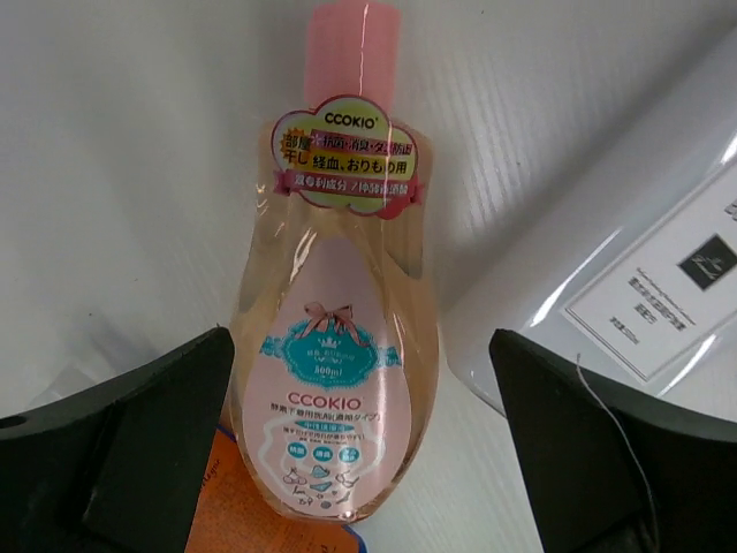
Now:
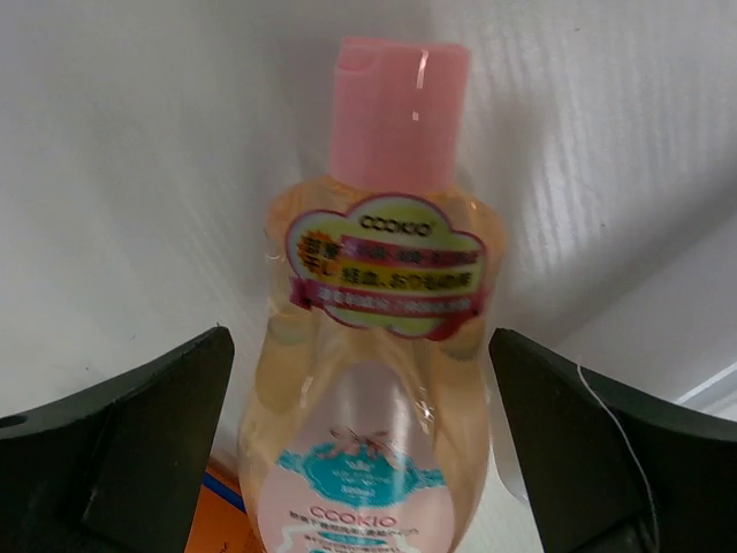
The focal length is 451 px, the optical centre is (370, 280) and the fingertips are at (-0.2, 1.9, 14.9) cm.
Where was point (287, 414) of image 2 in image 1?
[269, 301]
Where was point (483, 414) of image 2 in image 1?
[430, 298]
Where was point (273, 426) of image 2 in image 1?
[257, 318]
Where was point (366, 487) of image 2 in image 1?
[335, 366]
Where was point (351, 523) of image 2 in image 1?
[323, 407]
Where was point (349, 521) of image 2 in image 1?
[321, 405]
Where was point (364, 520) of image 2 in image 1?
[334, 402]
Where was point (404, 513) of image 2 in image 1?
[367, 394]
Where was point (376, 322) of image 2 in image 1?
[339, 202]
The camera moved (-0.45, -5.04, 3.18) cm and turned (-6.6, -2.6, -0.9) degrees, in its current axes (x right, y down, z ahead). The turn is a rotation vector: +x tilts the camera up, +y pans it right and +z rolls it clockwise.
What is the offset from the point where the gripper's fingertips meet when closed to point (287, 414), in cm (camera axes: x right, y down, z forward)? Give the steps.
In image 1: (269, 301)
Lens distortion: small
Without the rotation = (269, 301) rotated by (6.6, 2.6, 0.9) degrees = (290, 248)
Shift in y = 248 − 414 = -166 px
Pixels from centre = 248 − 280 = -32 px
Depth = (focal length × move down − pixels from centre × move ahead) / shift = (451 × (-5.04) − (-32) × 3.18) / (-166) = (-2273.04 − (-101.76)) / (-166) = -2171.28 / (-166) = 13.1 cm
Right of the camera = (x − centre x) × depth / focal length = (287 − 370) × 13.1 / 451 = -2.4 cm
Down from the camera = (y − centre y) × depth / focal length = (414 − 280) × 13.1 / 451 = 3.9 cm
Offset = (right, down, depth) − fingertips = (-2.4, 3.9, 13.1) − (-0.2, 1.9, 14.9) = (-2.2, 2.0, -1.8) cm
Would the fingertips close on that exact spot? maybe
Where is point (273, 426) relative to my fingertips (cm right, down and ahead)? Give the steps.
In image 1: (257, 318)
Lens distortion: small
Without the rotation = (257, 318) rotated by (6.6, 2.6, 0.9) degrees = (279, 264)
Shift in y = 264 − 426 = -162 px
Pixels from centre = 264 − 280 = -16 px
Depth = (focal length × move down − pixels from centre × move ahead) / shift = (451 × (-5.04) − (-16) × 3.18) / (-162) = (-2273.04 − (-50.88)) / (-162) = -2222.16 / (-162) = 13.7 cm
Right of the camera = (x − centre x) × depth / focal length = (273 − 370) × 13.7 / 451 = -2.9 cm
Down from the camera = (y − centre y) × depth / focal length = (426 − 280) × 13.7 / 451 = 4.4 cm
Offset = (right, down, depth) − fingertips = (-2.9, 4.4, 13.7) − (-0.2, 1.9, 14.9) = (-2.7, 2.5, -1.2) cm
Would the fingertips close on that exact spot? maybe
